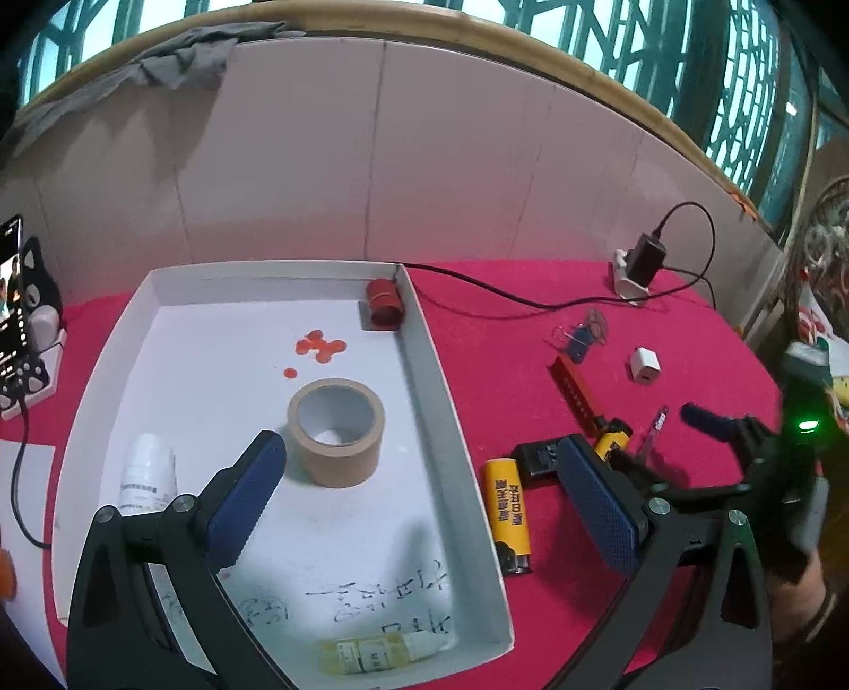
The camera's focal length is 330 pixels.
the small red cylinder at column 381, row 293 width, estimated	2.8 centimeters
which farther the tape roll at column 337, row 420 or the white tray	the tape roll
